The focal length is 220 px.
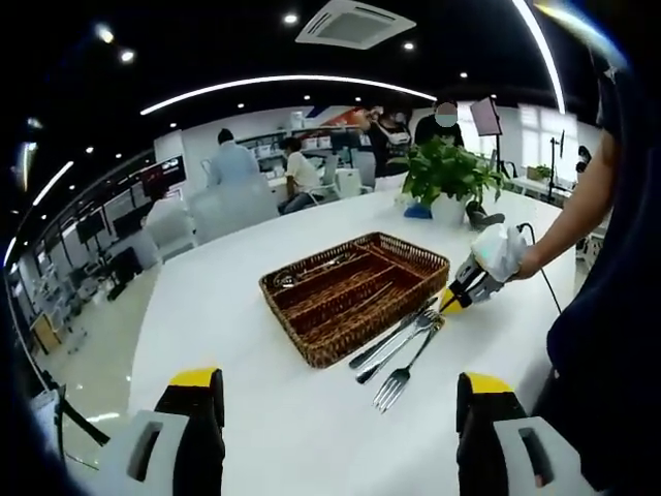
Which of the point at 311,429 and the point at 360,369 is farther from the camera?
the point at 360,369

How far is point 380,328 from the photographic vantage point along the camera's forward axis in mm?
354

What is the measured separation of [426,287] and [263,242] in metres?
0.69

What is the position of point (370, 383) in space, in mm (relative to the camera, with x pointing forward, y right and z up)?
(278, 39, -167)

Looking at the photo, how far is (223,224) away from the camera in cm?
97.9

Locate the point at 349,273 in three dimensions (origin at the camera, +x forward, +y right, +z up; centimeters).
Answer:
(50.0, 1.6, -1.5)

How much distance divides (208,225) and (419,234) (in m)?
0.96

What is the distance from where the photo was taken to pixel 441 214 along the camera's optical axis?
2.351 feet

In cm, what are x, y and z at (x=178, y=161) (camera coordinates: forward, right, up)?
(315.9, -340.2, 217.4)

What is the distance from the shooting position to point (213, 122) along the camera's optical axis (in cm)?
326.8

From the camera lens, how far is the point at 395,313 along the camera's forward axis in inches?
14.34

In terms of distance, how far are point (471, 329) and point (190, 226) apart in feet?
3.74

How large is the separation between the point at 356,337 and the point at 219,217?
979 mm

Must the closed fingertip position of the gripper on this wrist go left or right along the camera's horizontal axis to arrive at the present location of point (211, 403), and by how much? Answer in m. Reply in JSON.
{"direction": "left", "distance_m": 0.053}

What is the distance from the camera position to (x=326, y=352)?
307mm

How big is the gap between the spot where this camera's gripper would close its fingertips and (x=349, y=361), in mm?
218

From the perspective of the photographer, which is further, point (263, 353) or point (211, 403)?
point (263, 353)

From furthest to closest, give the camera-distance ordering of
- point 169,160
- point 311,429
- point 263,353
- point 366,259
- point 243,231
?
point 169,160, point 243,231, point 366,259, point 263,353, point 311,429

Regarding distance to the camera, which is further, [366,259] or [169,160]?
[169,160]

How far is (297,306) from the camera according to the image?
1.410 ft

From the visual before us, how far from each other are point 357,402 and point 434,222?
0.79 meters

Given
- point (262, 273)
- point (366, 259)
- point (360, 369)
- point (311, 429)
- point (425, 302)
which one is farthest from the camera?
point (262, 273)

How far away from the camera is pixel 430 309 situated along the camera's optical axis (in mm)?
398

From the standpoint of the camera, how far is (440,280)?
424mm

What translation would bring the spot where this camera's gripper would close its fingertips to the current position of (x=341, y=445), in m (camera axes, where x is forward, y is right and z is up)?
(0.072, 0.001, -0.163)

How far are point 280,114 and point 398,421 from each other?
204.47 inches

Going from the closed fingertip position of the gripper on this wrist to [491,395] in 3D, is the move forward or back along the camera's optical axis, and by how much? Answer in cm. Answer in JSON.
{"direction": "back", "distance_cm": 5.6}
